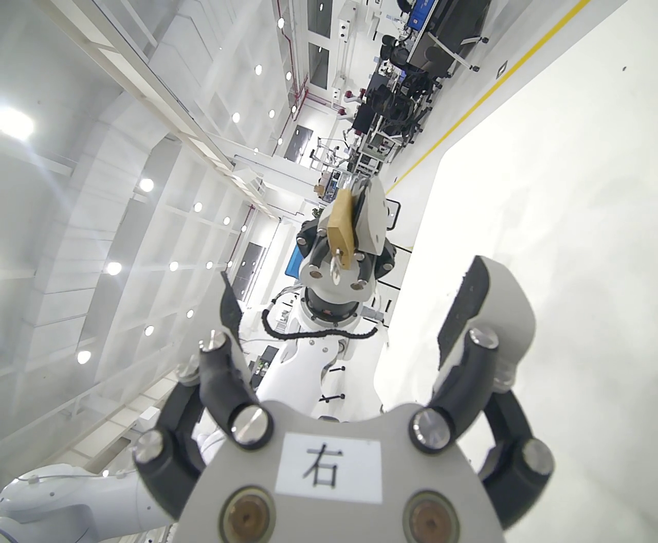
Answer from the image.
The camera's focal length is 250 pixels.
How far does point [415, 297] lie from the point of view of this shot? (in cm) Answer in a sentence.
I'd say 49.9 cm.

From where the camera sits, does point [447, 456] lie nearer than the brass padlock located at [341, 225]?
Yes

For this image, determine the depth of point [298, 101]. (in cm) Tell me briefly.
Looks like 533.0 cm.

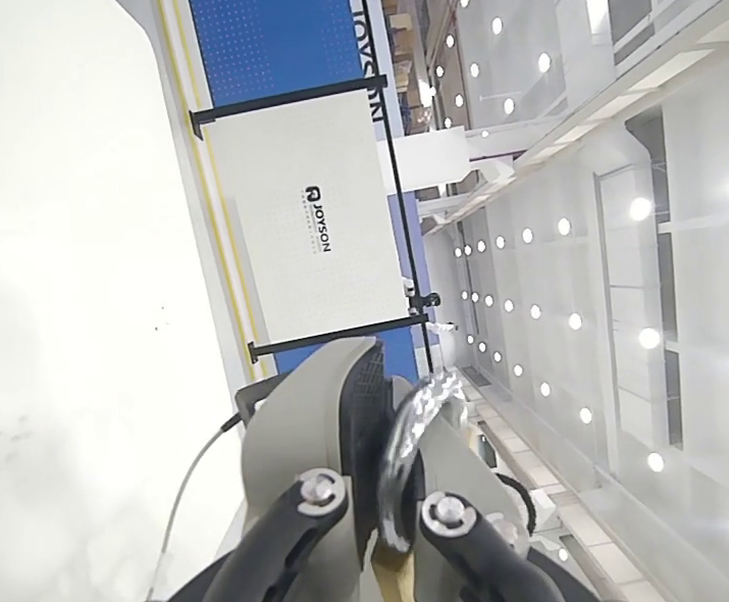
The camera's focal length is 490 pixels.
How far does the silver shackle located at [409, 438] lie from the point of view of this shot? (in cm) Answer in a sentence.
I'd say 10.4 cm.

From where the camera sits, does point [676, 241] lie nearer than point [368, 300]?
No

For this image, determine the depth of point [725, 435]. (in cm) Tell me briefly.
Looks like 418.3 cm.

